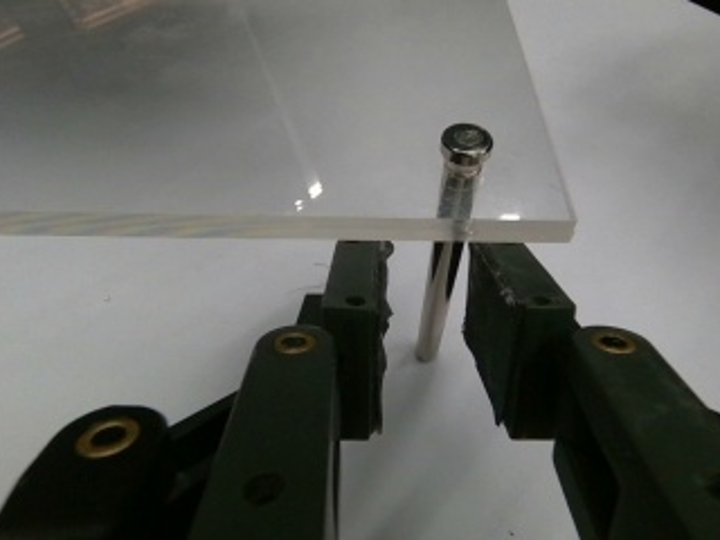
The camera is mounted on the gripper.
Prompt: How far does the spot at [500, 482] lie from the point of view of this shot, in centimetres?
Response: 11.0 centimetres.

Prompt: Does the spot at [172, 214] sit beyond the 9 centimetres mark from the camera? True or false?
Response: False.

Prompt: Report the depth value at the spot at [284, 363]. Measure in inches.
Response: 2.6 inches.

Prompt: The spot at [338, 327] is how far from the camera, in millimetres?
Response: 74 millimetres.

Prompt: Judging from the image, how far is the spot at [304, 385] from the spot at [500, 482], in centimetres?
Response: 7.1 centimetres.

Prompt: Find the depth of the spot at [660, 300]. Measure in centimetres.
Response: 15.4 centimetres.

